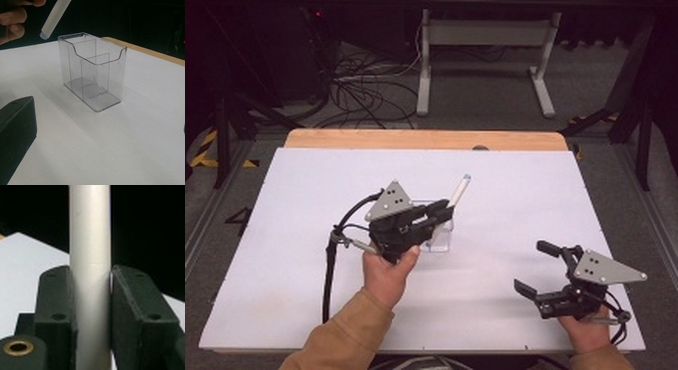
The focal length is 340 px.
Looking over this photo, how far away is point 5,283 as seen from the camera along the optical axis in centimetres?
45.6

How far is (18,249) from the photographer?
549 millimetres

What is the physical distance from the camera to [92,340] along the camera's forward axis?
10.7 centimetres

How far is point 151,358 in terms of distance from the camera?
3.19 inches

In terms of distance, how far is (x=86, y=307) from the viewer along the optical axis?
0.11m

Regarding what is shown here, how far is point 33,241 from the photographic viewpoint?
0.58 metres

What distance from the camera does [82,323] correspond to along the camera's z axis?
4.34 inches
